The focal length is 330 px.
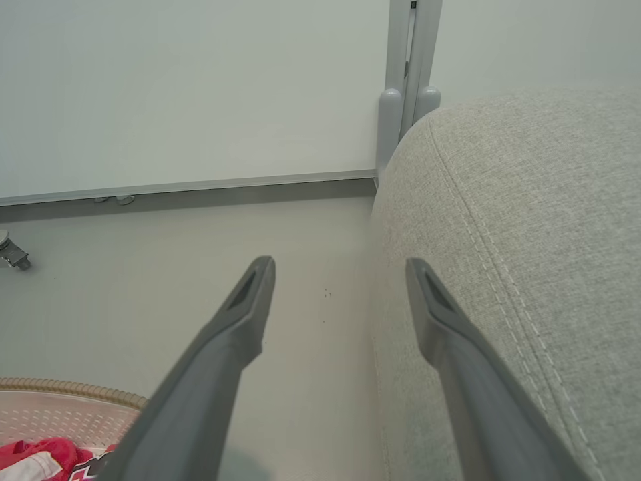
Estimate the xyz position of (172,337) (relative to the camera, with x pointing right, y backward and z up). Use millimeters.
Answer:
(-227, -508, -150)

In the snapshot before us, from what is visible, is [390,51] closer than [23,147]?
Yes

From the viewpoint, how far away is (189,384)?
6.7 cm

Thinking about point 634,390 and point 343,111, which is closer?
point 634,390

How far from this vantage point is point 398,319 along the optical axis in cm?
21.9

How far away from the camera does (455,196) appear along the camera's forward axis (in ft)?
0.665

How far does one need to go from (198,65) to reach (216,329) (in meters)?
0.559

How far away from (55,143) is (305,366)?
60.4 cm

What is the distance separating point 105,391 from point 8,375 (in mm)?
334

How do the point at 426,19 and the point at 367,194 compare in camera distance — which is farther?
the point at 367,194

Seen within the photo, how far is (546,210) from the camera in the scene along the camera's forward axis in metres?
0.162

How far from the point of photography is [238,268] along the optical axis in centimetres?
59.6

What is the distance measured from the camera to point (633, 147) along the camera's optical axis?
0.174 meters

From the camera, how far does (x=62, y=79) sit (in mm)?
524

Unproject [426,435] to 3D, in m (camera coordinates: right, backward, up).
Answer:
(0.053, -0.160, -0.097)

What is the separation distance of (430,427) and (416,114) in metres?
0.542

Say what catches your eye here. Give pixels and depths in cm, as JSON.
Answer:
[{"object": "seat", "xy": [603, 267], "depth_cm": 13.2}, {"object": "caster leg", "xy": [1, 248], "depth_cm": 59.5}, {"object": "grey post", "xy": [405, 67], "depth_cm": 54.3}]

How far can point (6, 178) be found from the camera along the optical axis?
644mm
